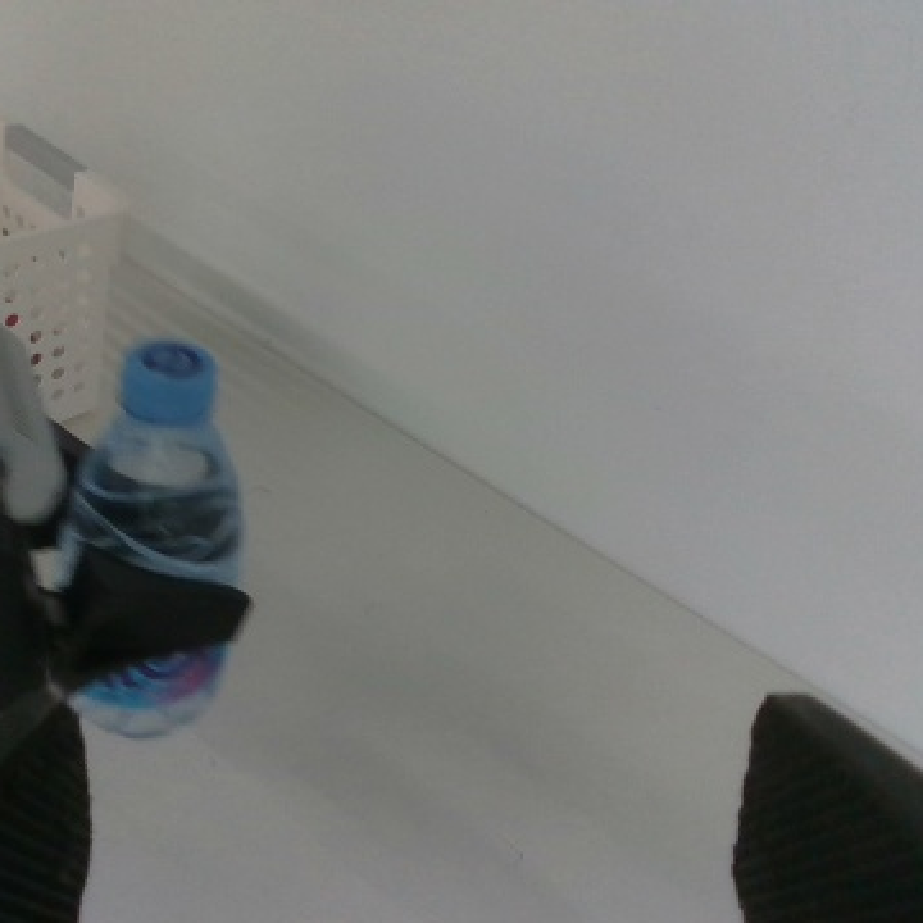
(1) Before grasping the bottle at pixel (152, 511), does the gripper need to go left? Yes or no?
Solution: Yes
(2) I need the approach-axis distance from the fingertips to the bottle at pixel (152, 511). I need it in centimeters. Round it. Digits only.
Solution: 25
